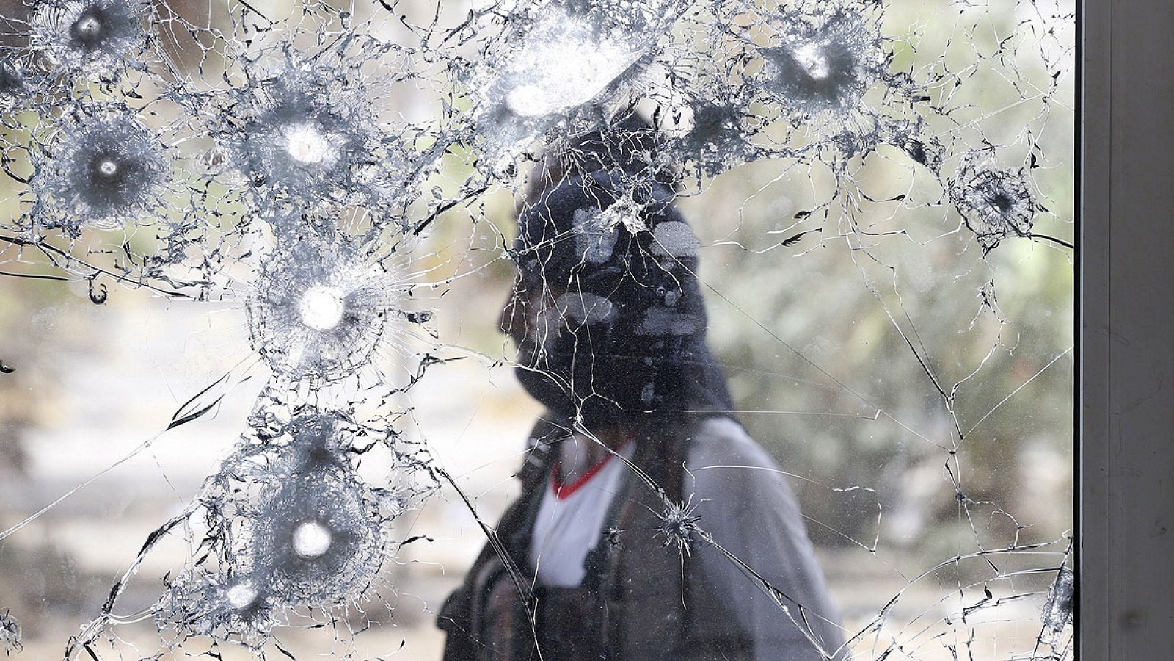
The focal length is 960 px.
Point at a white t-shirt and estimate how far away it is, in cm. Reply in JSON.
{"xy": [574, 521], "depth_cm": 89.2}
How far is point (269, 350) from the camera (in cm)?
87.3
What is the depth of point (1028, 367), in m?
0.926
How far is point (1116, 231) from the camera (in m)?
0.942
